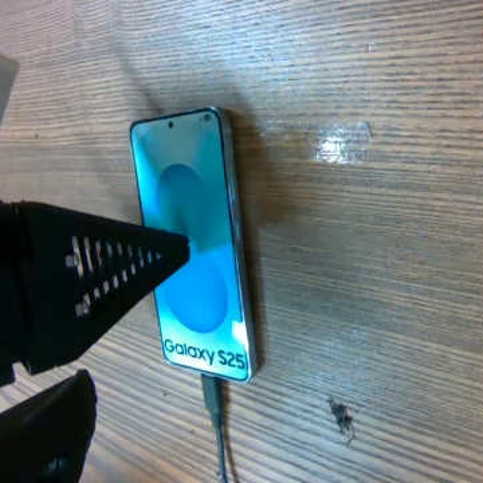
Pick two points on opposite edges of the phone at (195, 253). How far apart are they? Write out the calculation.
Physical span ≈ 14.3 cm
Edges: (177, 114), (211, 375)
Apparent span = √((211 - 177)² + (375 - 114)²) = 263 px
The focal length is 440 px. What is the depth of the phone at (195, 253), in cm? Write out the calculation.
Depth = focal length × physical span / apparent span = 440 × 14.3 / 263 = 23.9 cm
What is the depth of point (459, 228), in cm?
17.2
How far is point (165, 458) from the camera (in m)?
0.301
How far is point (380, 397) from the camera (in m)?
0.206
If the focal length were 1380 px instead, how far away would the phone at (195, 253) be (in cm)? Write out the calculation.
Depth = focal length × physical span / apparent span = 1380 × 14.3 / 263 = 75.0 cm
